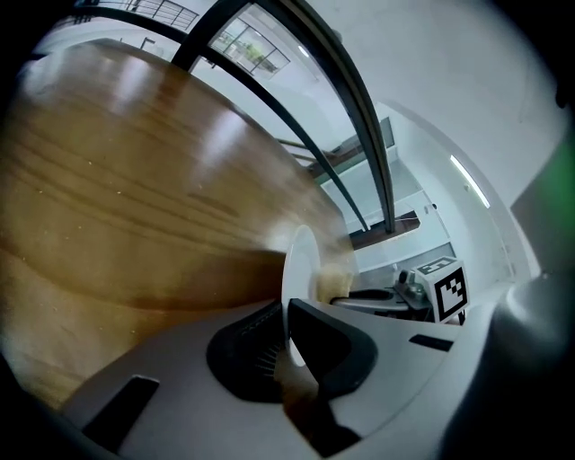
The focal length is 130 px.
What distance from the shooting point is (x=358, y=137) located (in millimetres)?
380

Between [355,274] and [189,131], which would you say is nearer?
[189,131]

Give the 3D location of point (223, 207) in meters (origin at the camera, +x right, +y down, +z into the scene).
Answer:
(-0.069, -0.025, 0.141)

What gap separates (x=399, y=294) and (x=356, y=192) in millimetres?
3914

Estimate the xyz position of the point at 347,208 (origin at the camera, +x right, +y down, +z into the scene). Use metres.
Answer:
(1.637, -0.586, 3.454)

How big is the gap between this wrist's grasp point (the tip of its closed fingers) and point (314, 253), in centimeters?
8.1

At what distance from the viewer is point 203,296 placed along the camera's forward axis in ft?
0.313

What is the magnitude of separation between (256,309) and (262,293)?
0.203ft

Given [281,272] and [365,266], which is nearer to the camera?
[281,272]

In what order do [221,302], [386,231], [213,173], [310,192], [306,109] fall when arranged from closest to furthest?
1. [221,302]
2. [213,173]
3. [310,192]
4. [386,231]
5. [306,109]

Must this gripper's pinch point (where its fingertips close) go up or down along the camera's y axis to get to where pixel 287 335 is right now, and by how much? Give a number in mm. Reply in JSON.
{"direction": "down", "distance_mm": 32}

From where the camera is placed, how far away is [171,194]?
99 mm

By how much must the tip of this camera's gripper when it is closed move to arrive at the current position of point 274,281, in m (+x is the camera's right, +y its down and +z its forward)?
(-0.022, 0.010, 0.052)

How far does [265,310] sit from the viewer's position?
0.085 metres

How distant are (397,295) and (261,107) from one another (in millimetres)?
1906

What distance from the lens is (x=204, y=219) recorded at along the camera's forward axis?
12.0cm

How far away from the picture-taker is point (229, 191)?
15.5 centimetres

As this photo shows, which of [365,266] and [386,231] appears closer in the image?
[386,231]

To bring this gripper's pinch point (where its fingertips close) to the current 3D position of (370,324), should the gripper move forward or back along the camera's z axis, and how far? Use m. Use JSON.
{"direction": "back", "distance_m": 0.053}

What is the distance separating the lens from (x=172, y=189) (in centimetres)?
10.1

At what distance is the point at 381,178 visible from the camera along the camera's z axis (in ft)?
1.731

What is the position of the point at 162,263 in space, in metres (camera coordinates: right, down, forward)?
(-0.093, 0.025, 0.080)

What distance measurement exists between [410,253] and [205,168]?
3423 mm

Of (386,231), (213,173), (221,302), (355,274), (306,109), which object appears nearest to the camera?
(221,302)

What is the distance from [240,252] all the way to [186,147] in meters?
0.135

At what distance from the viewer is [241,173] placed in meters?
0.180

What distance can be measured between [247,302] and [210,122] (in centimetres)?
24.6
